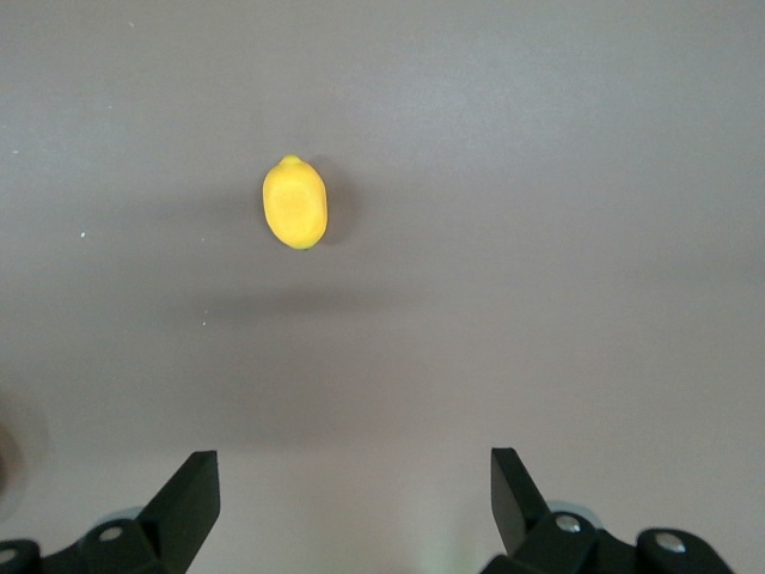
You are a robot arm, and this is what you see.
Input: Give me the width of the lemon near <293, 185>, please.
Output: 5.9cm
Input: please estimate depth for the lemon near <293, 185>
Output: 42.9cm
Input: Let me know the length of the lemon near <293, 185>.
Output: 8.8cm
